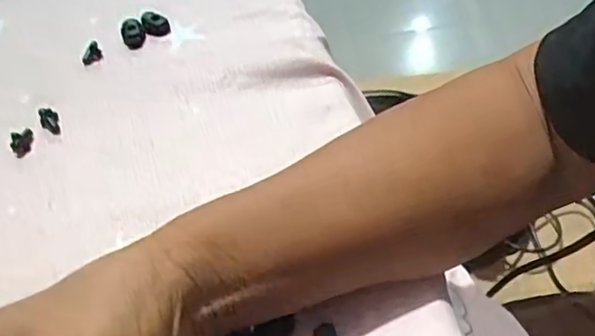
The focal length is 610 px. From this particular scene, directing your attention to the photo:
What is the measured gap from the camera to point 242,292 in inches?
10.12

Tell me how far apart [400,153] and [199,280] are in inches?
4.45

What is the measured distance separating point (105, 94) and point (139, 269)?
23.1 centimetres

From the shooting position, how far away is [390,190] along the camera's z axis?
28.6 centimetres

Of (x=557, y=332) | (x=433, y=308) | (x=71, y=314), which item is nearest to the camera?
(x=71, y=314)

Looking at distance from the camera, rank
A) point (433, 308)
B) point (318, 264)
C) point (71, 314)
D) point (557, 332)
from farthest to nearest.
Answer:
point (557, 332) > point (433, 308) > point (318, 264) > point (71, 314)

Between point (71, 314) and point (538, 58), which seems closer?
point (71, 314)

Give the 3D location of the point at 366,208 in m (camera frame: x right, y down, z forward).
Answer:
(0.032, 0.018, 0.282)

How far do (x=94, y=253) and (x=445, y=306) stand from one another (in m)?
0.191

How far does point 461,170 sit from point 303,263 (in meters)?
0.087

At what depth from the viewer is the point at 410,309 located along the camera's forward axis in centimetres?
30.4

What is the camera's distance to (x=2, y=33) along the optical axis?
1.557 feet

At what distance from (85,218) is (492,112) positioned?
23.2cm

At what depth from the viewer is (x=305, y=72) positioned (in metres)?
0.421

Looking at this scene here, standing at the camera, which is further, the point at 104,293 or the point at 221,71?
the point at 221,71

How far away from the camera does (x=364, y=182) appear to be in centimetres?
28.8

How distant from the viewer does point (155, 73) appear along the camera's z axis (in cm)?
43.6

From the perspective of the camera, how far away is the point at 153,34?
468 millimetres

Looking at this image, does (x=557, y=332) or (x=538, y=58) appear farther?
(x=557, y=332)

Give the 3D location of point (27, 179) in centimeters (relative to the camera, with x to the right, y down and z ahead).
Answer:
(-16.6, 0.7, 37.9)

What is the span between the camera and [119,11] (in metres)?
0.488

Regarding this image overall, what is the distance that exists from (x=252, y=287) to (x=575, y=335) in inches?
8.99

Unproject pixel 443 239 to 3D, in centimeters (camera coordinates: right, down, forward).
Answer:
(7.1, 3.4, 29.7)
